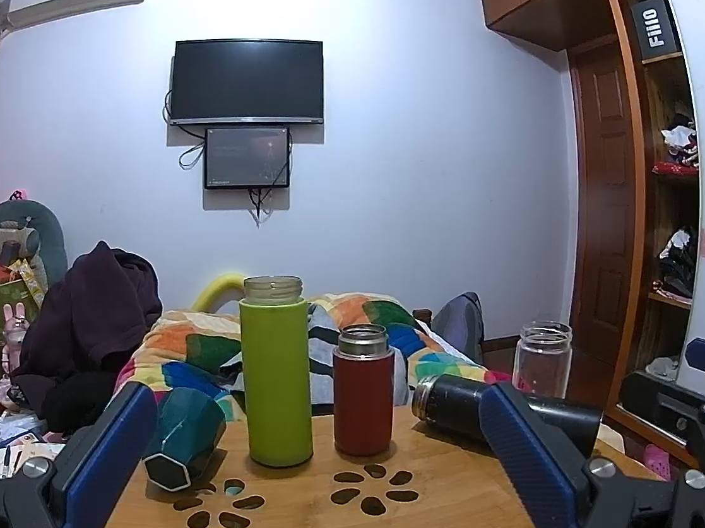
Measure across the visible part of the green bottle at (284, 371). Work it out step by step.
Real size ≈ 6.0 cm
Edge pixels: (243, 373), (308, 370)
Apparent size = √((308 − 243)² + (373 − 370)²) = 65 px
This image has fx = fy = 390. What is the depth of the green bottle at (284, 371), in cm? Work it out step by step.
Distance = focal length × real size / apparent size = 390 × 6.0 / 65 = 36.0 cm
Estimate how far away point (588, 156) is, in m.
2.018
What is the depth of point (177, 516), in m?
0.260
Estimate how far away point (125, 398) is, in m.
0.095
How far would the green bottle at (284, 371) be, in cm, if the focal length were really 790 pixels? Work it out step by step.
Distance = focal length × real size / apparent size = 790 × 6.0 / 65 = 72.9 cm
